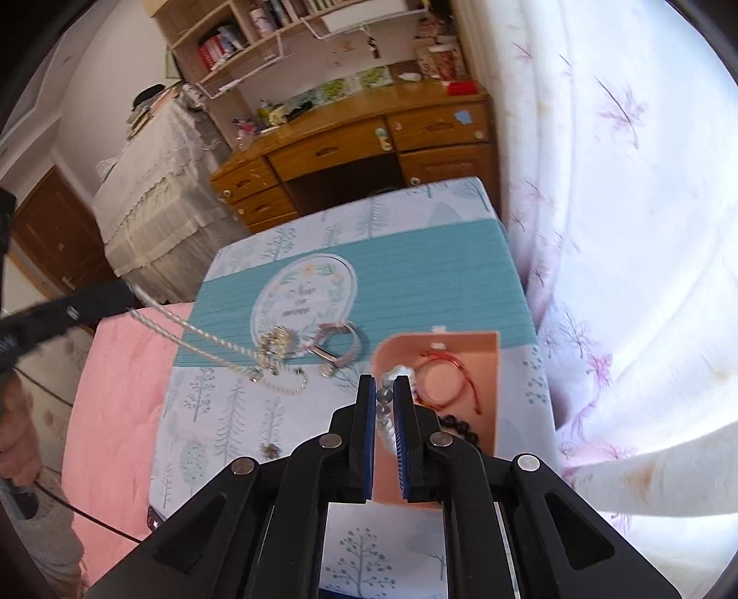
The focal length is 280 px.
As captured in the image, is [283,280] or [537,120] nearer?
[537,120]

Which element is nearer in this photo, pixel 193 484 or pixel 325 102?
pixel 193 484

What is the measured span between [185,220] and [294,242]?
1.031m

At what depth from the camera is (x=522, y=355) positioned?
308 mm

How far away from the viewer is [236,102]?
1.066 metres

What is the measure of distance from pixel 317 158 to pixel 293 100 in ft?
2.099

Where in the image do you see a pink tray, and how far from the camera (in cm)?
[484, 349], 31.8 cm

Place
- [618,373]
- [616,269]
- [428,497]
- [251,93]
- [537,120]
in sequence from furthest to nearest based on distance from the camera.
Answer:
1. [251,93]
2. [537,120]
3. [616,269]
4. [618,373]
5. [428,497]

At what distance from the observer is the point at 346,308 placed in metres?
0.432

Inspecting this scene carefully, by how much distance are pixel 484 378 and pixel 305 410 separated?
235mm

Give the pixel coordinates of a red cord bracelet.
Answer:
(445, 380)

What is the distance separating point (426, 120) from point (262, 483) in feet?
3.317

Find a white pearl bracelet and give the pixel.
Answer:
(392, 373)

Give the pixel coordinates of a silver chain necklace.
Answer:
(216,340)

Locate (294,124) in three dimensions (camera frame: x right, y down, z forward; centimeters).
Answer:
(-38.9, -87.2, 102.0)

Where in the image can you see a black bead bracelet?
[461, 428]

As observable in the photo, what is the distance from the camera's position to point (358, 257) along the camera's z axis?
0.484 meters

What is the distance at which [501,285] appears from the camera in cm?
36.8

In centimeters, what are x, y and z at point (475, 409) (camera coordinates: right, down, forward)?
(10.6, 10.3, 29.3)

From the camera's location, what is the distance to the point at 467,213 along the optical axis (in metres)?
0.463

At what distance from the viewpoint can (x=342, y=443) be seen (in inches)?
3.09

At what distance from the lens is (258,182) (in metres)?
1.052
